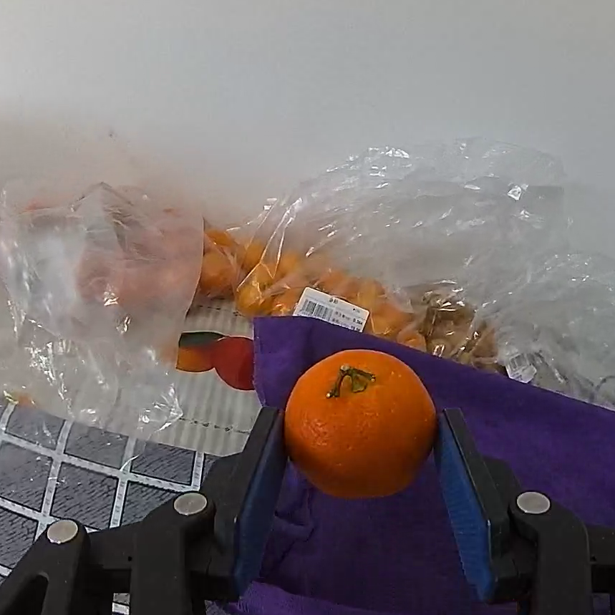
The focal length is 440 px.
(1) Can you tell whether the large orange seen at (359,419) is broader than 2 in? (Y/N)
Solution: N
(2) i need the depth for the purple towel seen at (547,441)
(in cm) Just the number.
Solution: 34.5
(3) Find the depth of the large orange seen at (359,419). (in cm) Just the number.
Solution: 10.0
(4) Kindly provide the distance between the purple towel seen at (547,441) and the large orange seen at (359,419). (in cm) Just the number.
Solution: 30.6
